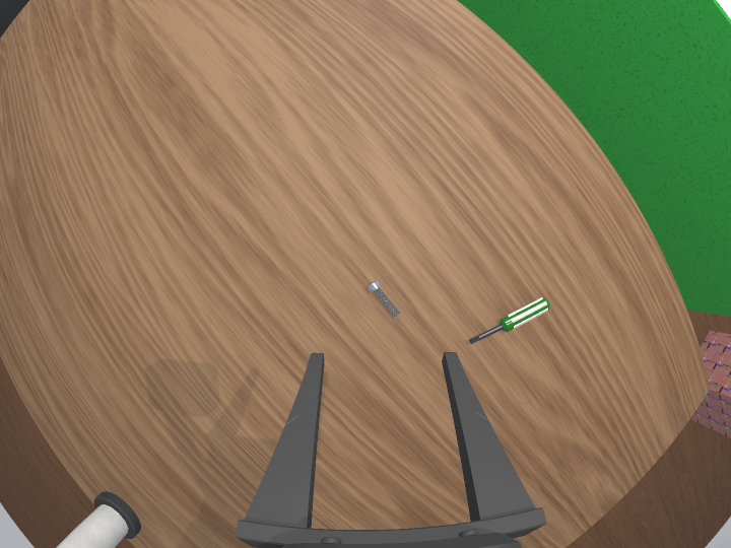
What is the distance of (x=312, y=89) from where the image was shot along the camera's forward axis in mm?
325

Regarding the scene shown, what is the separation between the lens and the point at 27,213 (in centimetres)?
33.2

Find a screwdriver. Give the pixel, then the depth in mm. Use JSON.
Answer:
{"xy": [517, 318], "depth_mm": 312}

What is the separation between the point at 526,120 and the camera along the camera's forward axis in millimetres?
324

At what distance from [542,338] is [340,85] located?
357 mm

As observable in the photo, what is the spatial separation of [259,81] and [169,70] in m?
0.143

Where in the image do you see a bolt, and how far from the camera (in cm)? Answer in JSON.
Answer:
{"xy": [383, 298], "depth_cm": 32.0}

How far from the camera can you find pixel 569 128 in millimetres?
323

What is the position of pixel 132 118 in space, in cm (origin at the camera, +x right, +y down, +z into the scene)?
(-30.5, -20.4, 32.8)

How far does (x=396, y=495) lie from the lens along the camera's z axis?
0.333 m

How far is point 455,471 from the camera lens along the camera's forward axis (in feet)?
1.089

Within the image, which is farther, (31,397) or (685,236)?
(685,236)

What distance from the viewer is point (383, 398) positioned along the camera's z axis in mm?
331

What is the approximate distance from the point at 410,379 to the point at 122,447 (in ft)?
1.353

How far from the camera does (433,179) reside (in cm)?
32.6

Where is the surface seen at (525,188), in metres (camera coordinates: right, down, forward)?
(0.174, -0.093, 0.325)

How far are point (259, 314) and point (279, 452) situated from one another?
250mm

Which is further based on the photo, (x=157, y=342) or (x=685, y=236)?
(x=685, y=236)
